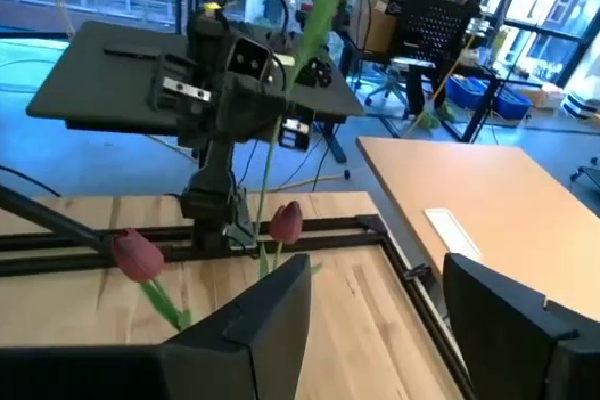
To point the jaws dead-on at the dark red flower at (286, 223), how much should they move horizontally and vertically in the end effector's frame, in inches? 3.0 inches to the left, then 4.0 inches down.
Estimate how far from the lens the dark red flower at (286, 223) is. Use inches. 15.6 inches.
